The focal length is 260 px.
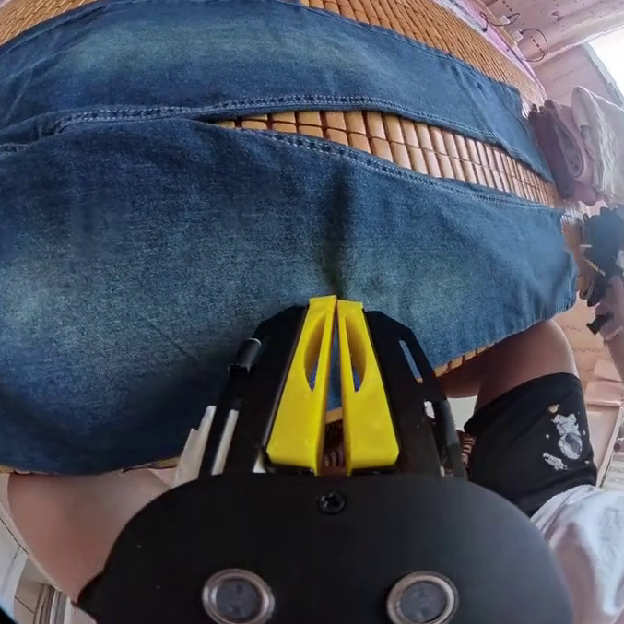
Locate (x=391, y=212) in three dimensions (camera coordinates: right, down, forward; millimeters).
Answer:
(69, -88, 210)

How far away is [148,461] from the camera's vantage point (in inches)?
5.54

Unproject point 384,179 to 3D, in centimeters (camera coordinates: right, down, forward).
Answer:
(6.3, -11.7, 20.4)

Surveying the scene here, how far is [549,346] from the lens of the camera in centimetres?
35.2

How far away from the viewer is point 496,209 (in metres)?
0.298

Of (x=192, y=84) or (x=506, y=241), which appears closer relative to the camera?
(x=192, y=84)

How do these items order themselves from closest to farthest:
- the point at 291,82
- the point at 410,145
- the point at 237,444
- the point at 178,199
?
1. the point at 237,444
2. the point at 178,199
3. the point at 291,82
4. the point at 410,145

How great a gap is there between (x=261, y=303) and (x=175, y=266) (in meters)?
0.061

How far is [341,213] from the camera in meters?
0.186

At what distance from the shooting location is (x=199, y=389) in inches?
6.16

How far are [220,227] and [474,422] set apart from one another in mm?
440

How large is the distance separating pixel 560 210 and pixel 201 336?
846 millimetres

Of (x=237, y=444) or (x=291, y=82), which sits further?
(x=291, y=82)

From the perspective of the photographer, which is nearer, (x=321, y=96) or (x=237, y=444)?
(x=237, y=444)

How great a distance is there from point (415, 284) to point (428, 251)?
0.040m

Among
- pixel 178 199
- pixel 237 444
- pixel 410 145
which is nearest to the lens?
pixel 237 444

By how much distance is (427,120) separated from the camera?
26.0 cm

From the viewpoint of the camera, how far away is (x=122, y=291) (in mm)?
137

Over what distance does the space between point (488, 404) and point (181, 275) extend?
459 mm

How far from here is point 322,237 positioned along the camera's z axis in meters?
0.185

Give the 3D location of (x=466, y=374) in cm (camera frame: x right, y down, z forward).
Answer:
(33.5, 14.2, 49.3)

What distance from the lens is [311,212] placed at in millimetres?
180

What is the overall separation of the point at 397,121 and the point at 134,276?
0.309 metres
